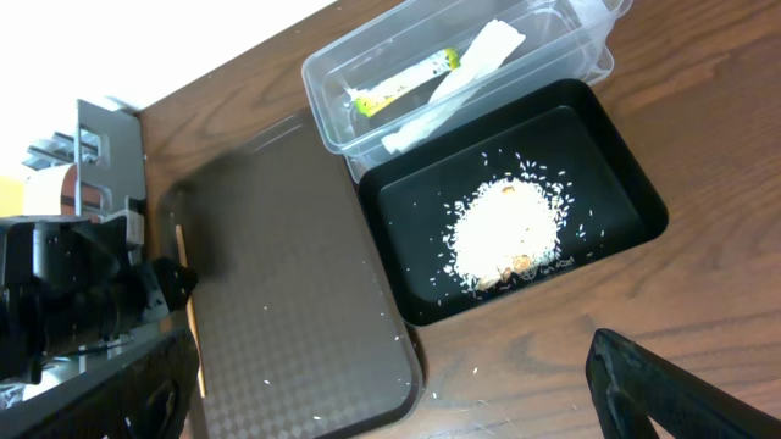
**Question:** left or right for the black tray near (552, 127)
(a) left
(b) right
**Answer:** b

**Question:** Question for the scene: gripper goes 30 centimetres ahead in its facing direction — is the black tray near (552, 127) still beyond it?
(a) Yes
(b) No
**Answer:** a

